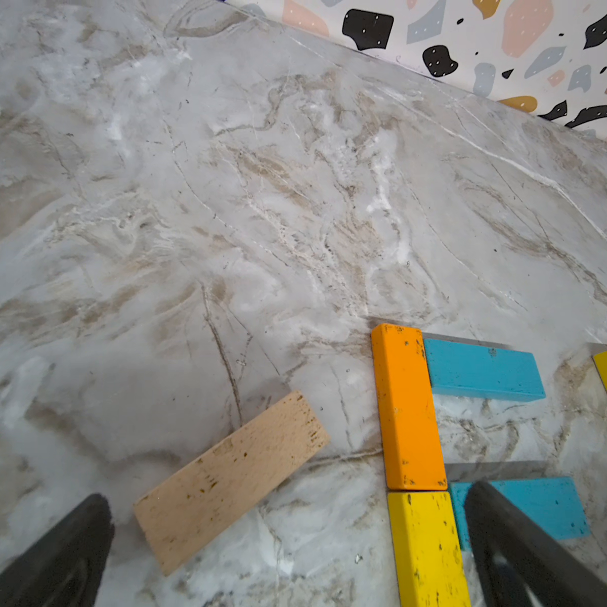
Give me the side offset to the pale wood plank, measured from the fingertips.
Left: 1.9 cm
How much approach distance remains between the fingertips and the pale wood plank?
4.2 cm
